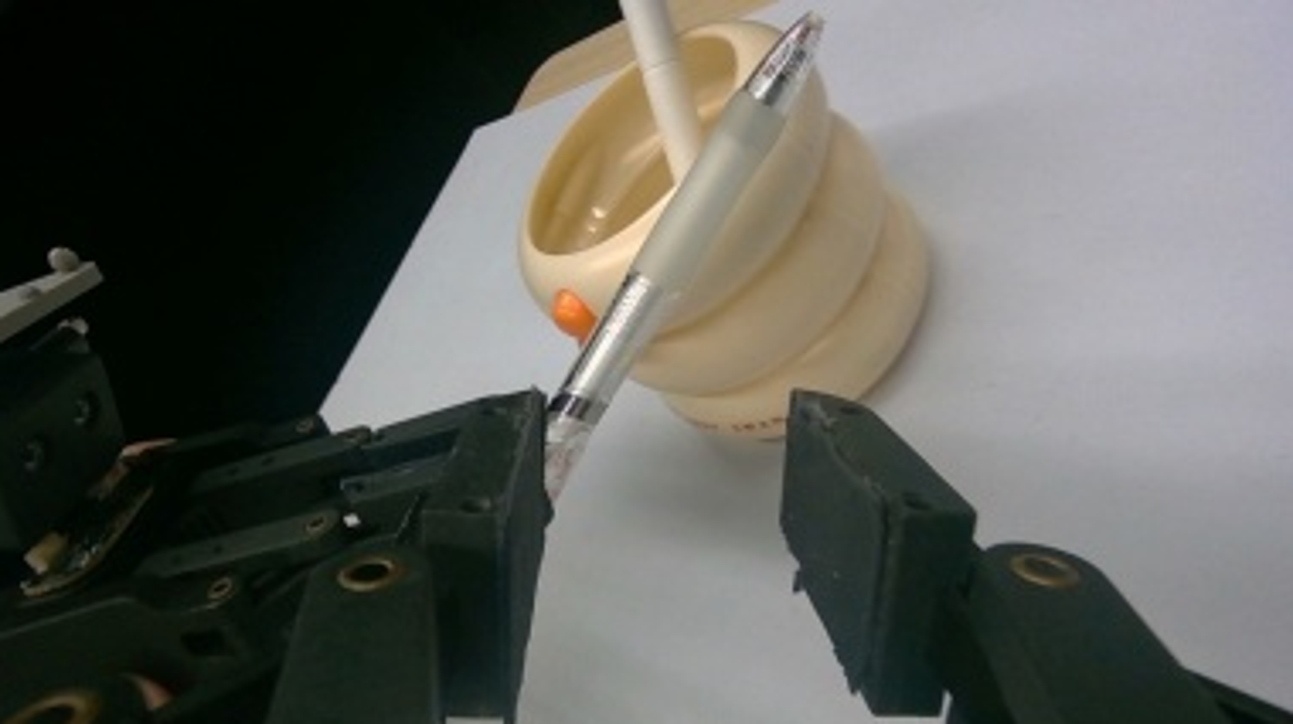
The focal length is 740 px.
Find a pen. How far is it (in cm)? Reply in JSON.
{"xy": [753, 113], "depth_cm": 13.2}
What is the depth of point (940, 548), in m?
0.069
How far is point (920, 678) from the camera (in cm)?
7.3
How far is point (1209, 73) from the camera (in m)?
0.203
